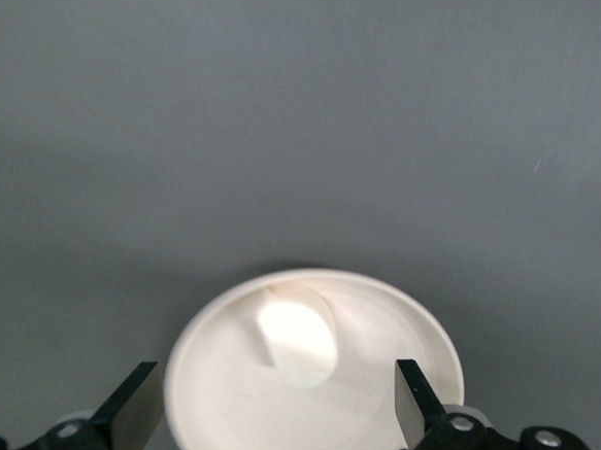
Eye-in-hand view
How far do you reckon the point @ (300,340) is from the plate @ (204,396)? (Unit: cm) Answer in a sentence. The Euclidean distance from the point @ (300,340) to the plate @ (204,396) measures 8.0 cm.
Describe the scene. A round, off-white dish sits on a plain grey surface, with a bright glare inside it. Two dark gripper fingers reach in from the lower corners, overlapping the sides of the dish. Nothing else is on the visible part of the surface.
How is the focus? The image is somewhat soft and blurry, especially around the rim of the dish.
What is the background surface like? It is a plain, smooth grey surface.
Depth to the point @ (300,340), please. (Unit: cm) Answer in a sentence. Looking through the camera, the point @ (300,340) is about 28.0 cm away.
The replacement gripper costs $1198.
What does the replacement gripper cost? The replacement gripper costs $1198.
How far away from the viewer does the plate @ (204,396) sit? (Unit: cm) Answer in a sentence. Measured from the camera, the plate @ (204,396) is 28.1 cm away.
